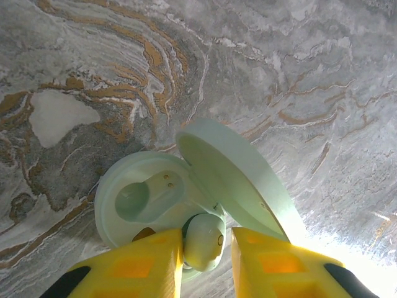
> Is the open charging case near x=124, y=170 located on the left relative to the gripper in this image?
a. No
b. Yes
b
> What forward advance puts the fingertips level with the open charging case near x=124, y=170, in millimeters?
7 mm
